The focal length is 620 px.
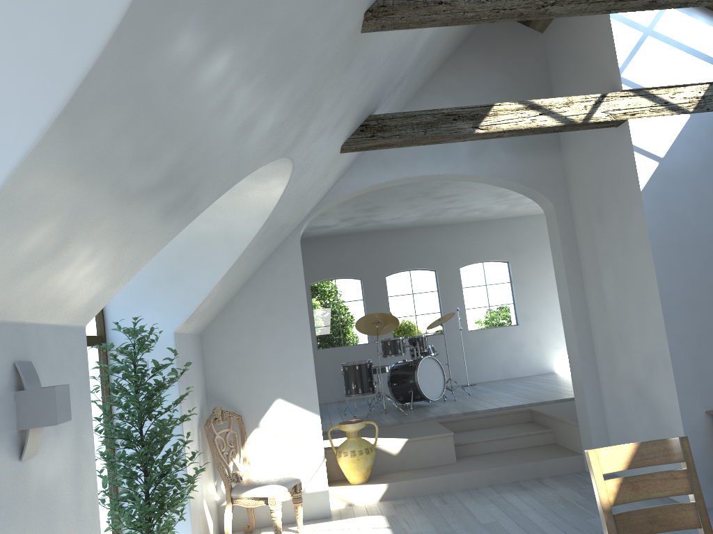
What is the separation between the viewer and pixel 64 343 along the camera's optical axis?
2.51 meters

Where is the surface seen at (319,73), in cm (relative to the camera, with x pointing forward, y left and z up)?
(297, 18, 93)

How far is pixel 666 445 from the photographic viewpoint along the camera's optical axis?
2743mm

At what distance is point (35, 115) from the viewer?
1.45 m

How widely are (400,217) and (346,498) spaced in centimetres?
529

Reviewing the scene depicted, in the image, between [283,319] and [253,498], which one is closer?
[253,498]

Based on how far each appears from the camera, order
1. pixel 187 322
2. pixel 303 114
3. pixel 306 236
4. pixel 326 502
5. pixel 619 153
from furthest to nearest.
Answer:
1. pixel 306 236
2. pixel 326 502
3. pixel 619 153
4. pixel 187 322
5. pixel 303 114

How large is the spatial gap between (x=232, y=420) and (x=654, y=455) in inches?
149

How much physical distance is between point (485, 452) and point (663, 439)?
4295 mm

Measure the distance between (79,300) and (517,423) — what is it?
6185mm

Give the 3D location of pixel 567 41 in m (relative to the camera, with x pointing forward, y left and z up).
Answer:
(5.90, -2.02, 2.16)

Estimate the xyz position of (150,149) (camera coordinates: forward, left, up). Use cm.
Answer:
(202, 67, 38)

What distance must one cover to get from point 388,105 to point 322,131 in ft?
5.18

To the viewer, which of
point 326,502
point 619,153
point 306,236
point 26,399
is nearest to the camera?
point 26,399

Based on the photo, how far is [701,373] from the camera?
189 inches

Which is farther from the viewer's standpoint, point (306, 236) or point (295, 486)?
point (306, 236)

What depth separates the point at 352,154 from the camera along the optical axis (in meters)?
5.57

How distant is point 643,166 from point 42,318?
451 cm

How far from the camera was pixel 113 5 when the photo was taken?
54.4 inches

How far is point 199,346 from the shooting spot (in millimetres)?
5620

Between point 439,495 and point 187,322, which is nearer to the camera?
point 187,322

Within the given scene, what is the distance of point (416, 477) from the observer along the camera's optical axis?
20.1ft

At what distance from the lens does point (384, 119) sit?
4.88m
